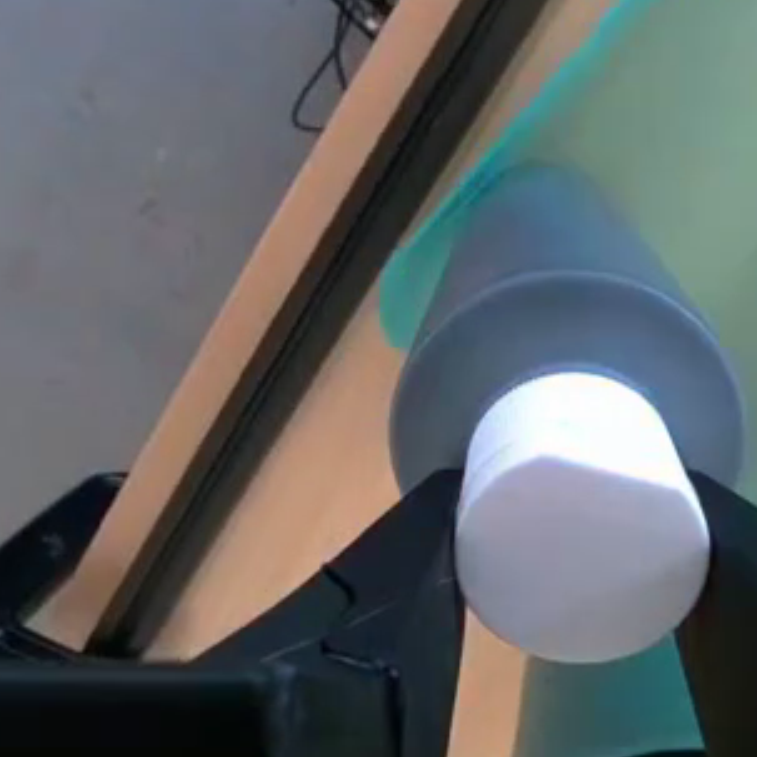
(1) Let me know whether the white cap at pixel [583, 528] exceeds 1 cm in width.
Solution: yes
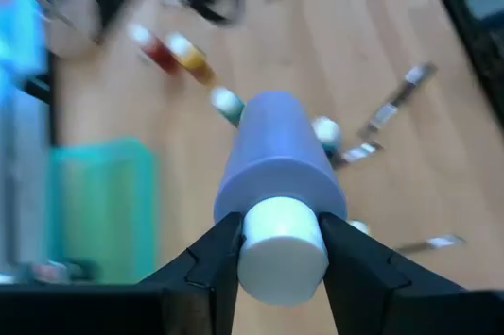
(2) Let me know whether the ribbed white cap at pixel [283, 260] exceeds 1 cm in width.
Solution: yes
